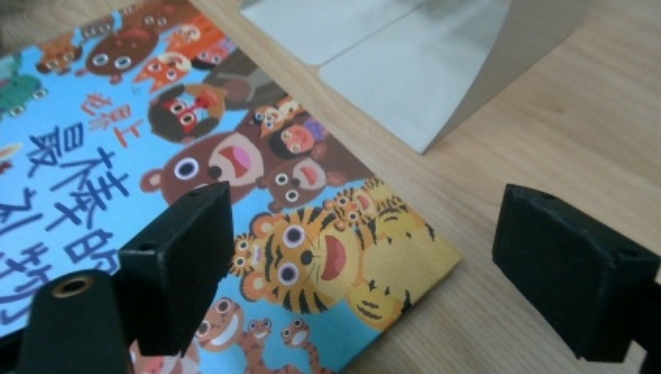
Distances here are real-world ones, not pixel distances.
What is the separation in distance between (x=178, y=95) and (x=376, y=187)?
0.393 ft

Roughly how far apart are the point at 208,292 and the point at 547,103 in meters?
0.187

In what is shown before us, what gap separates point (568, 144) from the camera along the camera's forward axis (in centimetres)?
16.3

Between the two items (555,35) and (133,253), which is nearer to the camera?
(133,253)

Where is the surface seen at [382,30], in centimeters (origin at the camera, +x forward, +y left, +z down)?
(21.8, -3.4, -10.1)

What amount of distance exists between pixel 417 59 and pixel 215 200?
16.1 cm

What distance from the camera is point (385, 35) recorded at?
215 mm

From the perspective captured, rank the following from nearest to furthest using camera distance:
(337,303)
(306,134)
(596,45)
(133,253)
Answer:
1. (133,253)
2. (337,303)
3. (306,134)
4. (596,45)

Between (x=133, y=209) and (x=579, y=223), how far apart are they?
158 millimetres

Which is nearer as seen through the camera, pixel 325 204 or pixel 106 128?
pixel 325 204

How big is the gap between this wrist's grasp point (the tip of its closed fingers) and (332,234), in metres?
0.028

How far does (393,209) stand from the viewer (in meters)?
0.140

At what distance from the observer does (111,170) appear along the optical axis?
16.0cm

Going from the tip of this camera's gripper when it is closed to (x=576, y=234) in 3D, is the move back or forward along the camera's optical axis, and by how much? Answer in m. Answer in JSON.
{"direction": "back", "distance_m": 0.045}

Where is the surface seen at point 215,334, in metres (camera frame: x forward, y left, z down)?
(0.120, 0.040, 0.052)

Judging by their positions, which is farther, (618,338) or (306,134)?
(306,134)

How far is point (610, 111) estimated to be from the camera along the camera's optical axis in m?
0.172

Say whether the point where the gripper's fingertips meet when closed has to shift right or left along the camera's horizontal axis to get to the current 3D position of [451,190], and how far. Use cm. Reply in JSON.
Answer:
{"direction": "right", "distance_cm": 4.6}

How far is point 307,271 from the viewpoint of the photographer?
129 mm

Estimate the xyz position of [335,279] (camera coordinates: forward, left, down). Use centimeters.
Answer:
(12.7, -0.2, 3.5)

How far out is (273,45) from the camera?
217 millimetres

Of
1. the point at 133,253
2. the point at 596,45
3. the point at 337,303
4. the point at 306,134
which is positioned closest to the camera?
the point at 133,253

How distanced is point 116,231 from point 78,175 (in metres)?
0.041

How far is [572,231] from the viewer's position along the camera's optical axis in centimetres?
6.8

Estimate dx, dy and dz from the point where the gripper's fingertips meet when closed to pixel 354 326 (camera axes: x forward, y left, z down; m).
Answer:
(0.005, 0.000, 0.042)

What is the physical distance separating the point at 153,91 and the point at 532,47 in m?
0.200

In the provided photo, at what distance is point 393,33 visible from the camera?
21.5 cm
